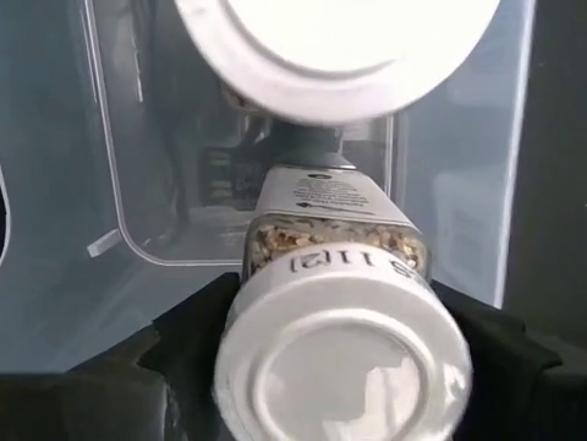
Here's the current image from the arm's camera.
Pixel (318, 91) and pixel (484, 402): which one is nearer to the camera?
pixel (318, 91)
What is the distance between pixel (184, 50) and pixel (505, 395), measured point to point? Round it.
6 inches
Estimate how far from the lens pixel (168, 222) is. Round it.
7 inches
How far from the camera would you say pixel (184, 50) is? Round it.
6 inches
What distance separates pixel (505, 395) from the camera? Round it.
3 inches
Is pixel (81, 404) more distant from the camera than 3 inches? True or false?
false
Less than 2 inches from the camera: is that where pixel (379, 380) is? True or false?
false
